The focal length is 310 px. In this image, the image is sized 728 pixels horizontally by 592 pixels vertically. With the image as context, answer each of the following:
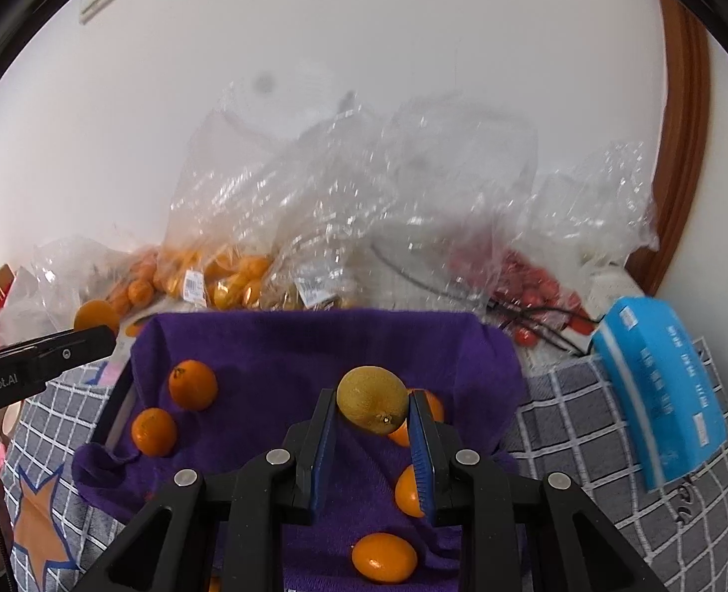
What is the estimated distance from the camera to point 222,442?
20.1cm

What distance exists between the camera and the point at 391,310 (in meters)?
0.249

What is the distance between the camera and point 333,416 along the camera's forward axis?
0.325ft

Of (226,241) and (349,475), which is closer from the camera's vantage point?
(349,475)

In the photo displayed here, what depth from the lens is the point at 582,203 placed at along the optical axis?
0.836ft

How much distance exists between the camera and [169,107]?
0.909 ft

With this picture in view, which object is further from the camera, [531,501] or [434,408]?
[434,408]

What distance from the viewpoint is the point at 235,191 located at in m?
0.297

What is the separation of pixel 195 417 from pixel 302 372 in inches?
4.11

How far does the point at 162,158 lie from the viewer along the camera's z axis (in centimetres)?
32.1

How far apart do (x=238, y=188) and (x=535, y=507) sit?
344mm

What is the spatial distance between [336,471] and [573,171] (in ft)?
1.310

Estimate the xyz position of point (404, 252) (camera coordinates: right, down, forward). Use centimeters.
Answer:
(3.2, -3.5, 24.4)

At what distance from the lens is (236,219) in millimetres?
309

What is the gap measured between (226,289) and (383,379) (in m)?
0.253

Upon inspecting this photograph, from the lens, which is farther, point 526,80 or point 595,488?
point 526,80

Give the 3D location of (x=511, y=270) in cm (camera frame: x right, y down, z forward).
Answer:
(14.6, -2.7, 28.1)

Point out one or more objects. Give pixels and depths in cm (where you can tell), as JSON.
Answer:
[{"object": "grey checked cloth", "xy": [591, 430], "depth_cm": 16.9}, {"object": "dull yellow-green citrus fruit", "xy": [373, 399], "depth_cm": 10.3}, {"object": "blue tissue pack", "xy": [661, 386]}]
